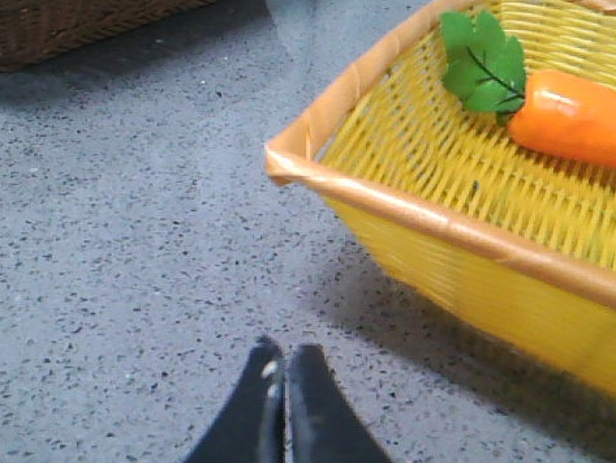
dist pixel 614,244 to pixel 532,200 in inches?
1.6 inches

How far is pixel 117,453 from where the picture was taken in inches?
The camera is 7.2 inches from pixel 117,453.

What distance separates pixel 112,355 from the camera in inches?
Approximately 8.2 inches.

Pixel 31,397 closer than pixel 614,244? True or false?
True

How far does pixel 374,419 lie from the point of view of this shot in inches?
I'd say 8.1 inches.

